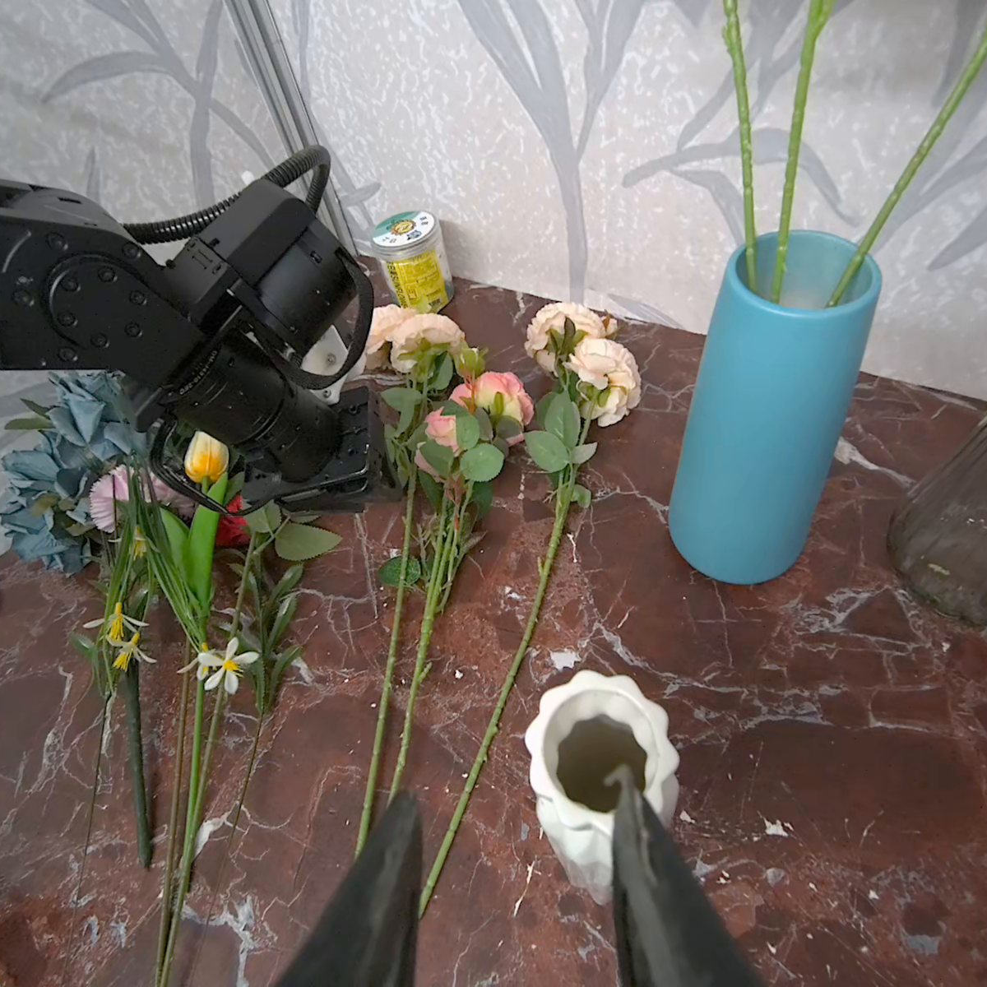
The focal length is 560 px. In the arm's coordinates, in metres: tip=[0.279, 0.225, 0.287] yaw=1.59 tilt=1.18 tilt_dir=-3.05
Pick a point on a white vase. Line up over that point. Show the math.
White vase: pixel (568, 833)
Spot straight below the gripper: (599, 950)
Gap right in the image: about -0.001 m
Gap up in the image: about 0.023 m
Image right, in the arm's axes = (cos(yaw), sin(yaw)) = (cos(1.59), sin(1.59)) = (-0.019, 1.000)
Image up, in the arm's axes = (-sin(yaw), cos(yaw)) = (-1.000, -0.019)
Move = gap right * image right + gap up * image up = -0.001 * (-0.019, 1.000) + 0.023 * (-1.000, -0.019) = (-0.023, -0.001) m
Target = tip + move = (0.279, 0.225) + (-0.023, -0.001) = (0.256, 0.224) m
Distance to move = sqrt((-0.023)^2 + (-0.001)^2) = 0.023 m
Already lined up (within 0.02 m)? 0.023 >= 0.02, so no
